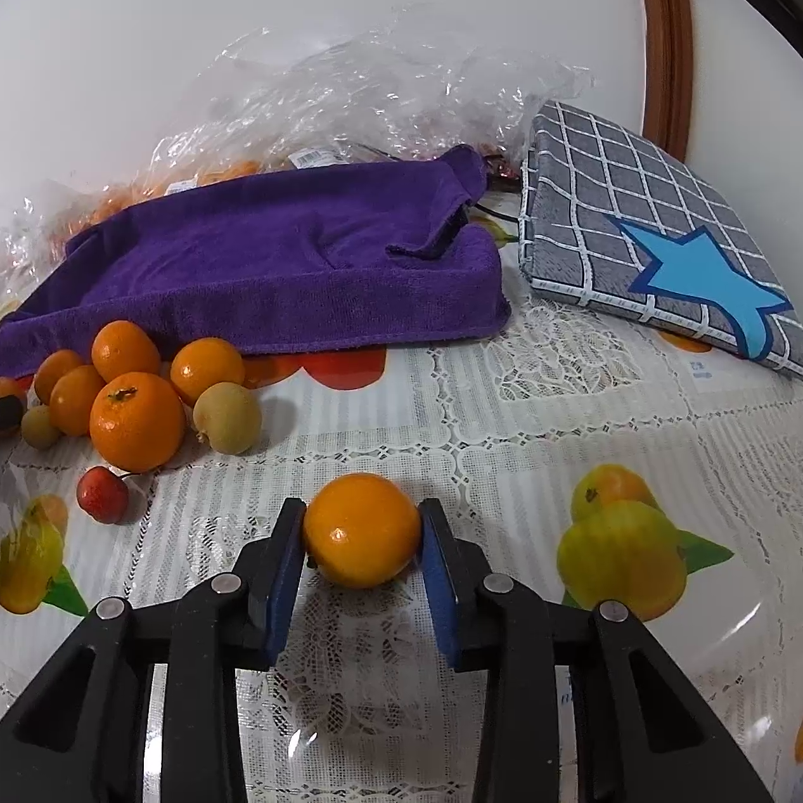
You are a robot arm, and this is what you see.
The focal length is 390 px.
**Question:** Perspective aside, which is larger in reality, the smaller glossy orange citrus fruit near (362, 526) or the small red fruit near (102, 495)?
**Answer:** the smaller glossy orange citrus fruit

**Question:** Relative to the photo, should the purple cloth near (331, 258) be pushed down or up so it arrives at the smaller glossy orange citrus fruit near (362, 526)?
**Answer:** down

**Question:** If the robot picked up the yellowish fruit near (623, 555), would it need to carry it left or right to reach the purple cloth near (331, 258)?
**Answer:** left

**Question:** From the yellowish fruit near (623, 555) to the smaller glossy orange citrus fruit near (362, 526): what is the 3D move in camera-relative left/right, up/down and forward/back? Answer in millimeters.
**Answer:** 90 mm left / 20 mm up / 8 mm back

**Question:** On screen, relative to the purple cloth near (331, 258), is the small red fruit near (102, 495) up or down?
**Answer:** down

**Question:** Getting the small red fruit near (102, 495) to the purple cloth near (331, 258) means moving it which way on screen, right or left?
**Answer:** right

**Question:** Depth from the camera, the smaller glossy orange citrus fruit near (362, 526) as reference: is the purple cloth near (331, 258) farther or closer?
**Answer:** farther

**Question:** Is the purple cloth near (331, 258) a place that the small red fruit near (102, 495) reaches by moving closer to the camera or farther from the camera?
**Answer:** farther

